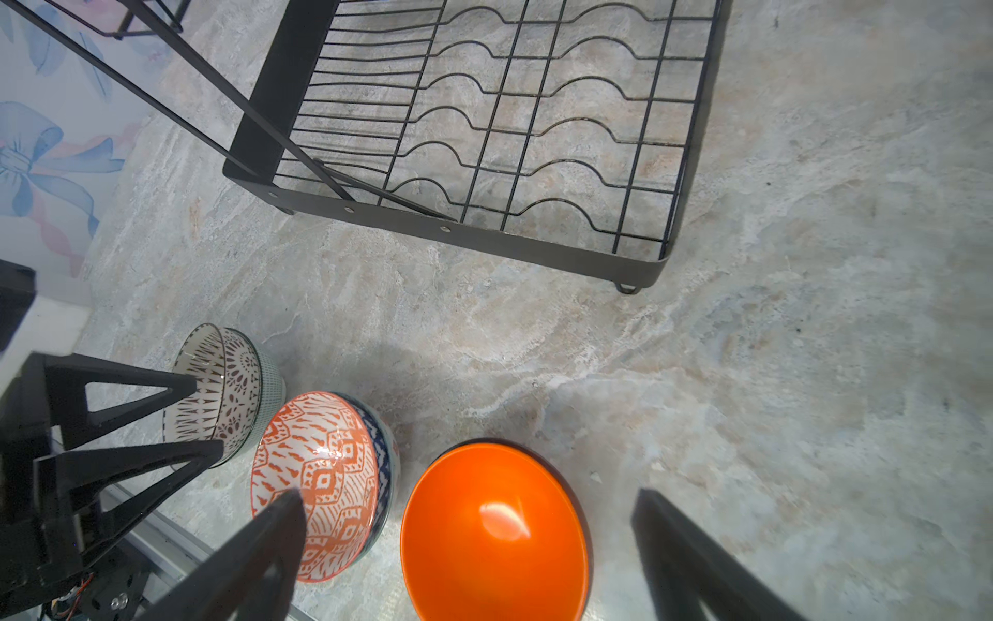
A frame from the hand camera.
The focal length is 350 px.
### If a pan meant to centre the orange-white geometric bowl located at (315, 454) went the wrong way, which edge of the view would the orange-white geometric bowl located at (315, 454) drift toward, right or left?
Left

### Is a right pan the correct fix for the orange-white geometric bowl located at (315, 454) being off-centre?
No

